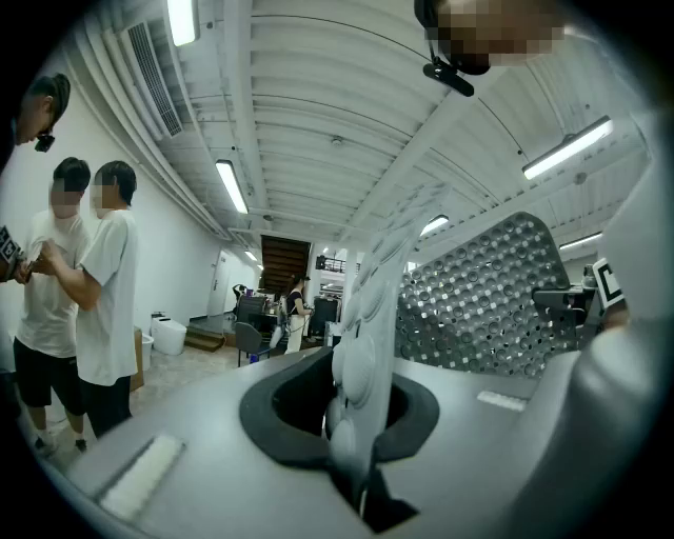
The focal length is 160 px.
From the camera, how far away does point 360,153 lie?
1539 mm

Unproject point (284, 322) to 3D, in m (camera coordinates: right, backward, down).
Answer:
(-0.755, -2.150, 0.774)

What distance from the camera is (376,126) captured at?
119.4cm

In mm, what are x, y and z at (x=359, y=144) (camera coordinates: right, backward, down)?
(237, -1432, -1331)

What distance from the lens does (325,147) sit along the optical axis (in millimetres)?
1505

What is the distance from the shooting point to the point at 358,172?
1.837 metres

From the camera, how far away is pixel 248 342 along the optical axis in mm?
1833

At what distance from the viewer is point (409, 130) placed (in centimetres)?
115.9

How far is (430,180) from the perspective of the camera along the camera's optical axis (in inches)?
68.87

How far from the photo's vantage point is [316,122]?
119.7cm

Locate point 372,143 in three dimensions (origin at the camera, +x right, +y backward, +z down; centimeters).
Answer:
(36.7, -139.8, -132.6)

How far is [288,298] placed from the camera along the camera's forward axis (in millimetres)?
2183
